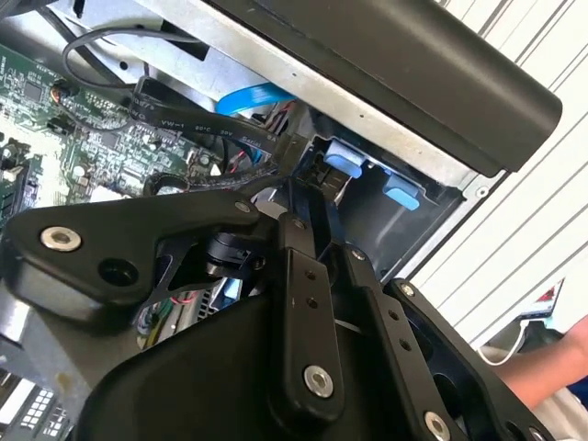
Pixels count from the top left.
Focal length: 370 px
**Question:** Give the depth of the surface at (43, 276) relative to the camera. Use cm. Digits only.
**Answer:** 6.3

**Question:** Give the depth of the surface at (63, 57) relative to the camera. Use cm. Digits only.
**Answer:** 18.7

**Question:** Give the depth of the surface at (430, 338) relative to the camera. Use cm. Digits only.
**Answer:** 10.8

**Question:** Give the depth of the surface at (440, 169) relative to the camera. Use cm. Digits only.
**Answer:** 14.3

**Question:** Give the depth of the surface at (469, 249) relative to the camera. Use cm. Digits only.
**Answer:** 37.1

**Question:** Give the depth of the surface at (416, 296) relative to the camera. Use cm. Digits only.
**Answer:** 12.0

